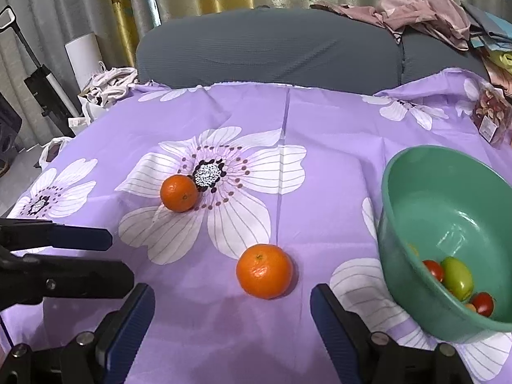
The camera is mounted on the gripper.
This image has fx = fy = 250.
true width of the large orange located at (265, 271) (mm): 45
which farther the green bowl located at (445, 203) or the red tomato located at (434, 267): green bowl
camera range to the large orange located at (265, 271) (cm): 18.8
